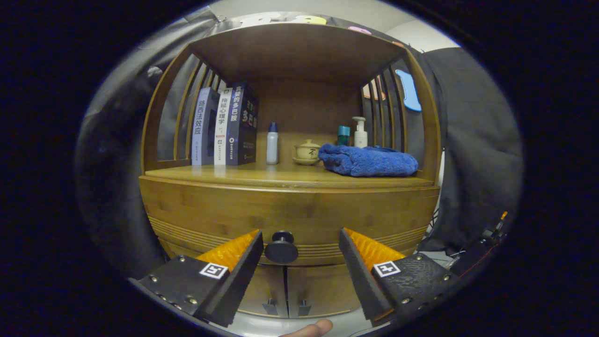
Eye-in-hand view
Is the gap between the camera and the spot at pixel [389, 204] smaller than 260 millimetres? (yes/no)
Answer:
Yes
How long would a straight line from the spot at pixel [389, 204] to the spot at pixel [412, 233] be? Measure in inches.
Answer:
About 4.0 inches apart.
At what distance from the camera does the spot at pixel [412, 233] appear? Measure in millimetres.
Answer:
Roughly 201 millimetres from the viewpoint.
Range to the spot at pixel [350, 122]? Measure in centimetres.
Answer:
It's 53.5 centimetres away.
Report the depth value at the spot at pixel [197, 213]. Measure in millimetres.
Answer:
Roughly 170 millimetres from the viewpoint.
